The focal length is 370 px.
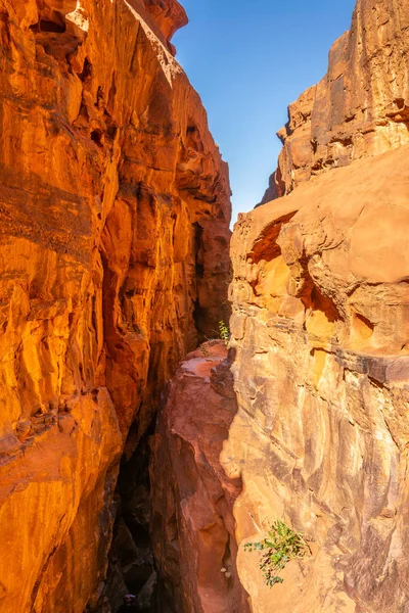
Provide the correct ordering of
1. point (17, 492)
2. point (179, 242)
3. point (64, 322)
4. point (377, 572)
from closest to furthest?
point (377, 572), point (17, 492), point (64, 322), point (179, 242)

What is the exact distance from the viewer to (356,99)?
6508 mm

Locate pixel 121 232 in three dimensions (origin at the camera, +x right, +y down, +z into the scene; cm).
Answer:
(-281, -250, 1242)

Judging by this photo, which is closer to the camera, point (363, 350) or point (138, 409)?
point (363, 350)

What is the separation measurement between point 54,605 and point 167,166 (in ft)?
43.4

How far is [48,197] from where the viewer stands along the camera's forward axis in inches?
276

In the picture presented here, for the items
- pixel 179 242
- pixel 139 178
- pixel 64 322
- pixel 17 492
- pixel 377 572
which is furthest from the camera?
pixel 179 242

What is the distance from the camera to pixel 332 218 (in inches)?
209

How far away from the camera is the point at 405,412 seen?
13.1 feet

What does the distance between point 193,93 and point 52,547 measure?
16.8m

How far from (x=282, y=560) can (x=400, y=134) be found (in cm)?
711

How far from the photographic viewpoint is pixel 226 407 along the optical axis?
9.70 meters

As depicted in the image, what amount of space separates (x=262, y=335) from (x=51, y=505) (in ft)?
16.9

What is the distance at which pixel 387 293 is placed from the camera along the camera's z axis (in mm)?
4543

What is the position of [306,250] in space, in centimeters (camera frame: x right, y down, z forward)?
(162, -89, 588)

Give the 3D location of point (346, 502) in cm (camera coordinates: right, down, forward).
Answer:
(192, 266, 501)

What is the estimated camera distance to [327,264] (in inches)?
212

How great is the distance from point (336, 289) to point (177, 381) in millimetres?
8793

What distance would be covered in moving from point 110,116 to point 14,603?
1134cm

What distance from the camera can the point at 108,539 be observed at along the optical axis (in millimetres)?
9508

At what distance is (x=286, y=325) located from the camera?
7094 mm

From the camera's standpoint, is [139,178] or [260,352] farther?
[139,178]

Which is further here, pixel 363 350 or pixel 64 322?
pixel 64 322
